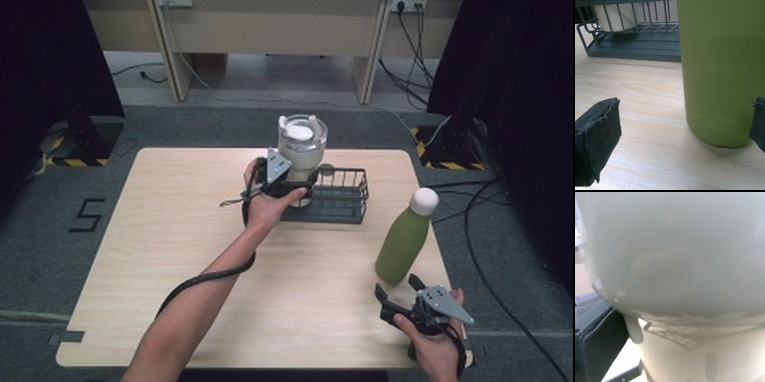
How far away does the spot at pixel (607, 312) sit from the point where this was shot? Answer in m.

approx. 0.081m

How far away does the spot at pixel (576, 344) sit from the point where this was shot? Answer in m.

approx. 0.063m

Determine whether the spot at pixel (588, 296) or the spot at pixel (608, 347) is closer to the camera.

the spot at pixel (608, 347)

